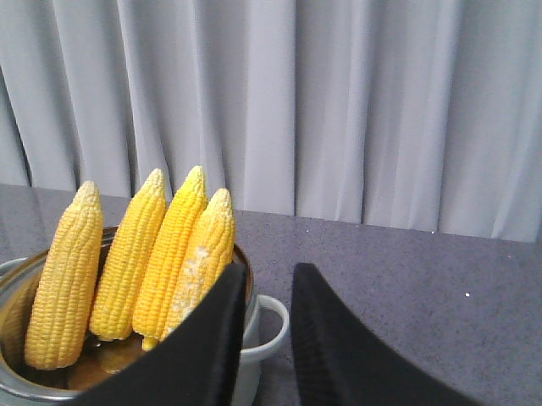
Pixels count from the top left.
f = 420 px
Which side should I shove the corn from, left or right, so it slides out of the frame across the more distant side edge?
left
If this photo were printed as a transparency, would the corn appear on the right or left when viewed face-up?
left
